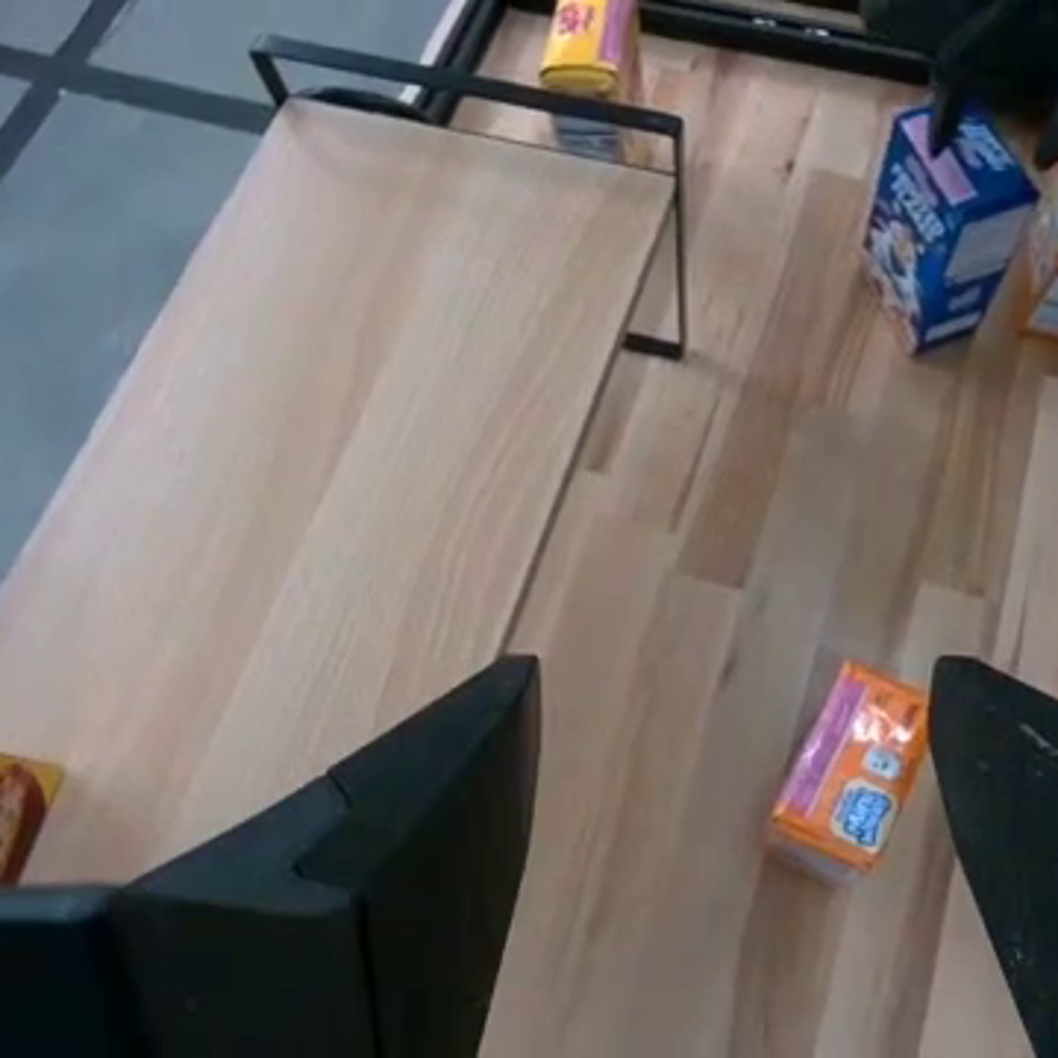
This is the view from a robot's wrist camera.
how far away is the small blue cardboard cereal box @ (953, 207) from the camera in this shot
~45.0 cm
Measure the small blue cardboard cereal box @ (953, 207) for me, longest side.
~12.9 cm
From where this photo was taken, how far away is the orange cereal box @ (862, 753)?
~35.2 cm
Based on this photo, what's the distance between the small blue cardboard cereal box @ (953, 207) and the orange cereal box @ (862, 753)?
~26.4 cm
